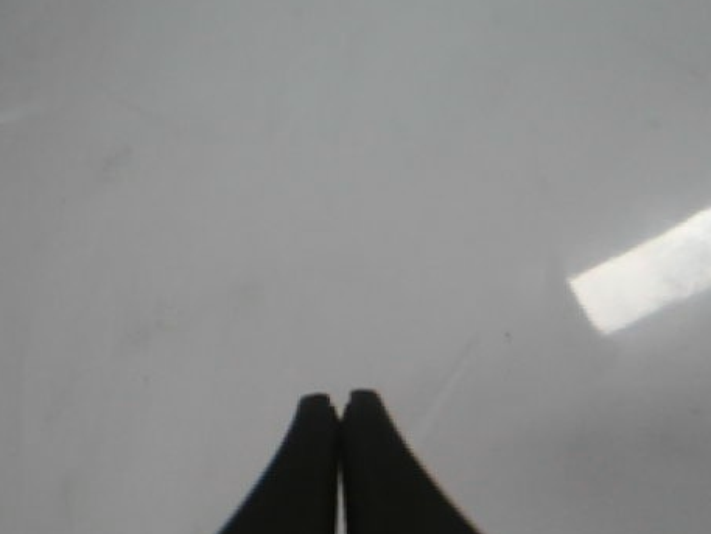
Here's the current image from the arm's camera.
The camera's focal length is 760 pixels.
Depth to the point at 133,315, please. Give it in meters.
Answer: 0.399 m.
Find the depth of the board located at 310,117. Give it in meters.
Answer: 0.374 m.
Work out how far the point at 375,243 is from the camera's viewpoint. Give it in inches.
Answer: 12.8 in.
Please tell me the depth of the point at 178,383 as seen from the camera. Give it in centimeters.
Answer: 36.3 cm.
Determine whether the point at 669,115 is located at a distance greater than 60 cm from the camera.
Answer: No.
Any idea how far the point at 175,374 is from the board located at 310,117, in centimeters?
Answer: 14.1 cm.
